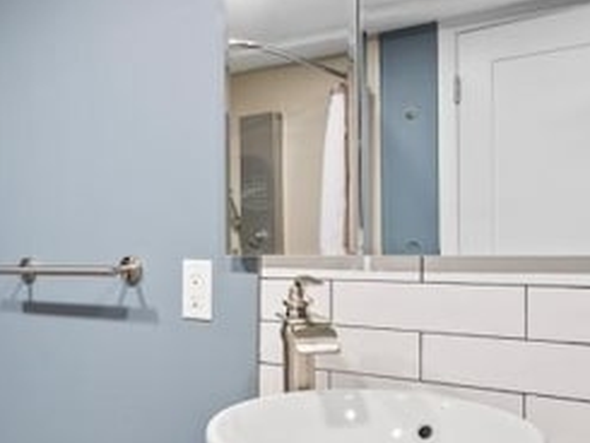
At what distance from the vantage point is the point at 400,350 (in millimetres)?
1313

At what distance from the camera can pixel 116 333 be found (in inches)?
65.9

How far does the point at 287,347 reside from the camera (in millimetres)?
1313

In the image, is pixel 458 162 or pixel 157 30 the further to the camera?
pixel 157 30

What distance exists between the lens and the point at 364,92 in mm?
1377

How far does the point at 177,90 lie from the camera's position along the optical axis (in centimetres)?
160

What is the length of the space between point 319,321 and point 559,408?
1.38 feet

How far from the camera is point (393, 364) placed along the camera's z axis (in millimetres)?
1318

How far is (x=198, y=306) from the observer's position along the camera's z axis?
5.08 ft

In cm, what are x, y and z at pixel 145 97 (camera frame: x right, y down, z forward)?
(-34, -28, 165)

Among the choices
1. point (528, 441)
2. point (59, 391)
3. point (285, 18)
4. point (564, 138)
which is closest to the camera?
point (528, 441)

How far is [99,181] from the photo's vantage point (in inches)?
67.6

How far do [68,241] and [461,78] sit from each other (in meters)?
1.01

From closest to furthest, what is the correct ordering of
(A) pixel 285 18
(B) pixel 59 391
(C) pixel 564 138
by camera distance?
(C) pixel 564 138
(A) pixel 285 18
(B) pixel 59 391

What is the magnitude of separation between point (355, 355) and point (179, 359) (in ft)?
1.41

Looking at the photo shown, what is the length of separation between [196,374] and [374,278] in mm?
462

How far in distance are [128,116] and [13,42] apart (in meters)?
0.49

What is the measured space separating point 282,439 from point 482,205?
50cm

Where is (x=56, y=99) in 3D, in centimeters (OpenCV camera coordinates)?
(-61, -30, 180)

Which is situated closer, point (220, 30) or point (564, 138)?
point (564, 138)

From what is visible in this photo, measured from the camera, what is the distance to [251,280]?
149 centimetres

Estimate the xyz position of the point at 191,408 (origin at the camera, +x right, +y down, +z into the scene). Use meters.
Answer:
(-0.23, 0.41, 1.55)

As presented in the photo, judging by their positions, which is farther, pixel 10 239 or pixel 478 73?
pixel 10 239
